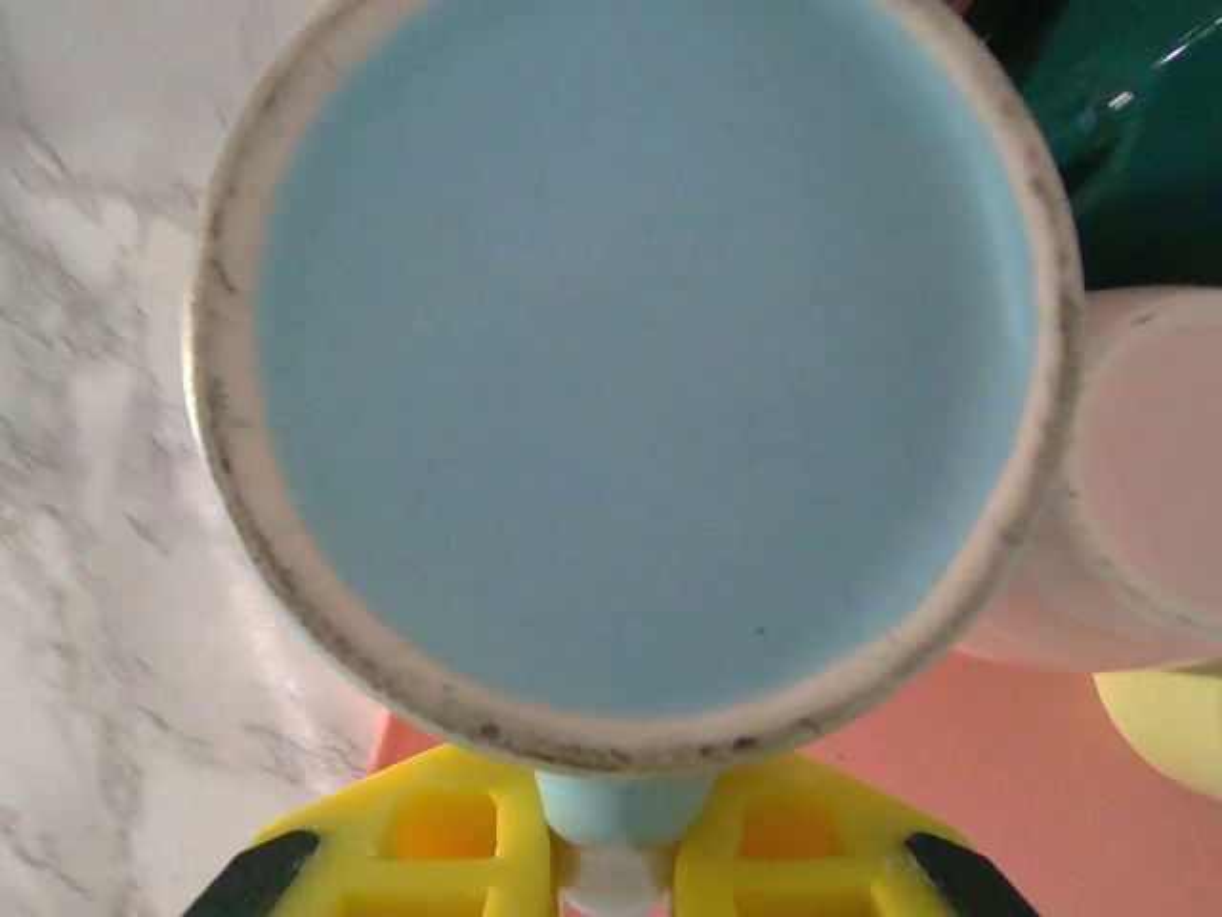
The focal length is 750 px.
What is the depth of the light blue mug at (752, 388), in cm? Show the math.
Physical size: about 6.2 cm
Endpoints: (188, 388), (1072, 388)
Apparent size = 1072 - 188 = 884 px
Depth = focal length * physical size / apparent size = 750 * 6.2 / 884 = 5.3 cm
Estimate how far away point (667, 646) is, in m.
0.05
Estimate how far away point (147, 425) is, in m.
0.22
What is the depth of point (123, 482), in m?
0.22
